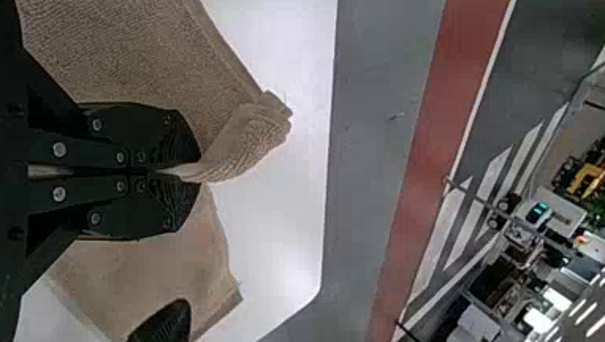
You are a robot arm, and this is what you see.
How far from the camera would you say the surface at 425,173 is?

The surface at 425,173 sits about 2.9 metres away.

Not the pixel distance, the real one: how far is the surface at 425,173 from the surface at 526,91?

approx 1.8 metres

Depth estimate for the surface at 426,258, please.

4.4 metres from the camera.

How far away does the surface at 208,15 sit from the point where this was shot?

Depth: 0.3 metres.

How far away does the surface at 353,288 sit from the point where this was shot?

Estimated at 3.3 metres.

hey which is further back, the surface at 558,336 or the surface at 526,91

That's the surface at 558,336.

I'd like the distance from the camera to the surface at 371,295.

That's 3.7 metres.

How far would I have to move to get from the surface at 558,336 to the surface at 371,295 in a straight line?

The distance is about 8.2 metres.

